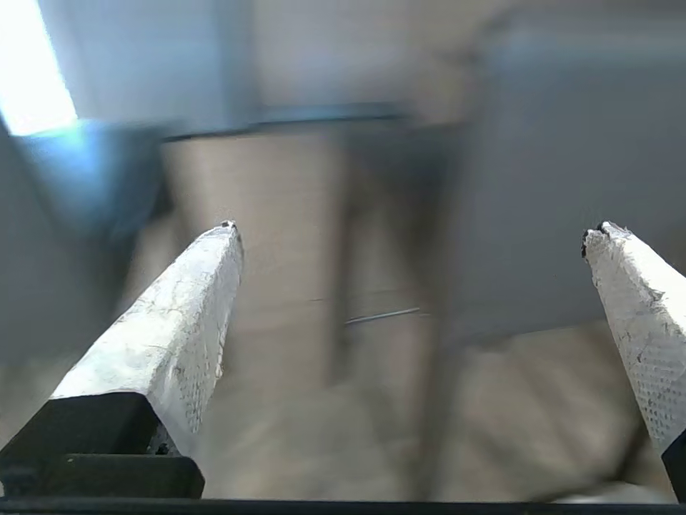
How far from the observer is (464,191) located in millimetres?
307

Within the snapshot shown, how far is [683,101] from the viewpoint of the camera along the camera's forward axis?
0.960 feet

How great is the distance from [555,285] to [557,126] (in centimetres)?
14.6

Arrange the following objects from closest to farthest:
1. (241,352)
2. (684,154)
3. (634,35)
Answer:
(634,35) < (684,154) < (241,352)

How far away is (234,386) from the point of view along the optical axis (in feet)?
3.301

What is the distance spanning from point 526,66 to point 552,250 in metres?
0.150

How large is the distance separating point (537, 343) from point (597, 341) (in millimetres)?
155

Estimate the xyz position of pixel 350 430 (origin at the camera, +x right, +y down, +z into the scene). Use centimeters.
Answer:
(1.6, 34.5, 91.8)

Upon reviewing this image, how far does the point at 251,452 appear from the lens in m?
0.881

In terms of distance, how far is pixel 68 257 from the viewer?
1.053 feet

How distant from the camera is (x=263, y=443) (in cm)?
89.7

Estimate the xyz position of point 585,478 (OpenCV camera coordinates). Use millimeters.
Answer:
(458, 418, 834)

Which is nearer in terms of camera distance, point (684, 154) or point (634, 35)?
point (634, 35)

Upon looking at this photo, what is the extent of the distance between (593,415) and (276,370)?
0.689 metres

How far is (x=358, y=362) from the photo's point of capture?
42.06 inches

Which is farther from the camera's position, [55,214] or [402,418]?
[402,418]

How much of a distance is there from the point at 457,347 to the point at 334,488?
558mm

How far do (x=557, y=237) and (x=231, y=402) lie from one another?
2.643 feet

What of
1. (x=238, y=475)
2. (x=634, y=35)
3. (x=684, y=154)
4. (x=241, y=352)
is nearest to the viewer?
(x=634, y=35)

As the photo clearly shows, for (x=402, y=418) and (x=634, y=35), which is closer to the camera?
(x=634, y=35)

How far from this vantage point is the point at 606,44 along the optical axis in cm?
26.2

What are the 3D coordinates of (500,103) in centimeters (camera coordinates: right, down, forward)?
(9.4, -9.2, 27.1)

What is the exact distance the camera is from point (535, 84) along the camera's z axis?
26.7cm
